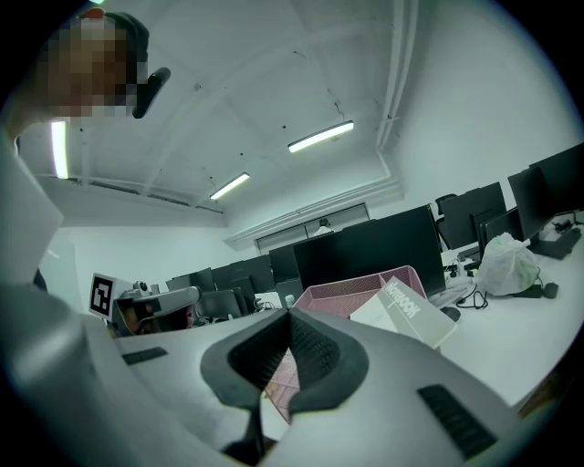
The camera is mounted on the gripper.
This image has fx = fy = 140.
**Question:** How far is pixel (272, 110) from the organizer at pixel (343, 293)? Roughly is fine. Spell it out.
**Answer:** Two hundred seventy centimetres.

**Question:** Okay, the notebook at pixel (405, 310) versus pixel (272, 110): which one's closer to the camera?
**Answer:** The notebook at pixel (405, 310).

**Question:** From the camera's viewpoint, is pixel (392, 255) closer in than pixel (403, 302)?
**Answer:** No.

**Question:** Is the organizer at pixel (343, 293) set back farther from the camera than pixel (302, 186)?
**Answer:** No.

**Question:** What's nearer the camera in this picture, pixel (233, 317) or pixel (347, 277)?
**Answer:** Pixel (347, 277).

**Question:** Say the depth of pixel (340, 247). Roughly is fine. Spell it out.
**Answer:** Forty-seven centimetres.

